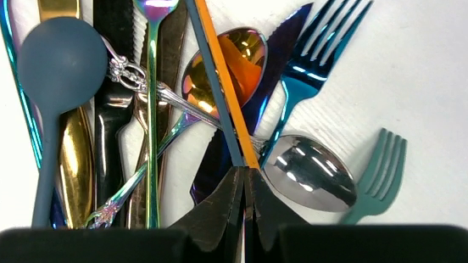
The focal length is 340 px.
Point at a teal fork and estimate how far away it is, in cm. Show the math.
Pixel: (380, 171)
Edge pixels: (364, 216), (400, 136)
Size in pixels = sqrt((400 - 364)^2 + (216 - 136)^2) = 88 px
True size: about 5.0 cm
Depth = focal length * true size / size in pixels = 340 * 5.0 / 88 = 19.3 cm
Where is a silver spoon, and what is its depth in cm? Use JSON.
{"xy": [314, 171], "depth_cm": 17.2}
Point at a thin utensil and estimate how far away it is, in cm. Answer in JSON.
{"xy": [216, 62], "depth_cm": 16.0}
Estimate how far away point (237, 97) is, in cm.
16.9
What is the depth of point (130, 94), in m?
0.168
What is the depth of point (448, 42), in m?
0.180
